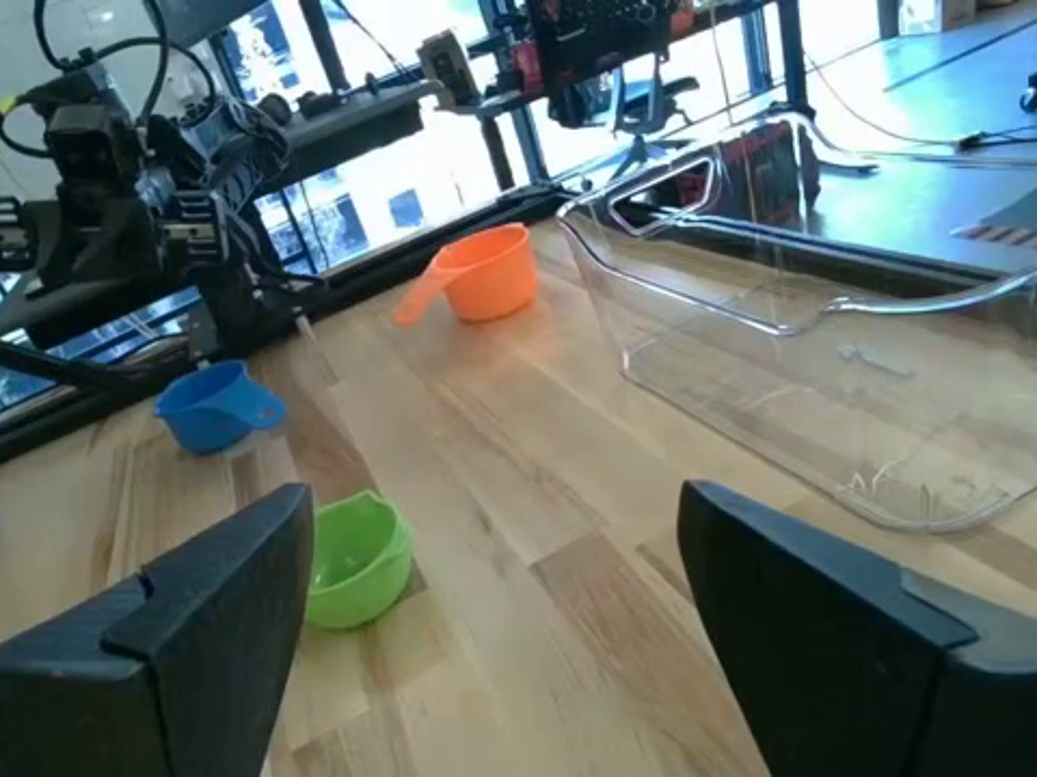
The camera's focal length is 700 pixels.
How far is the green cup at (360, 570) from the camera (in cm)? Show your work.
True size ≈ 6.8 cm
Endpoints: (355, 625), (368, 492)
Size in pixels = √((368 - 355)² + (625 - 492)²) = 134 px
Distance from the camera = focal length × true size / size in pixels = 700 × 6.8 / 134 = 35.5 cm
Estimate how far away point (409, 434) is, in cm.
47.1
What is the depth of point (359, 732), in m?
0.280
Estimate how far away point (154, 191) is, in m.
0.570
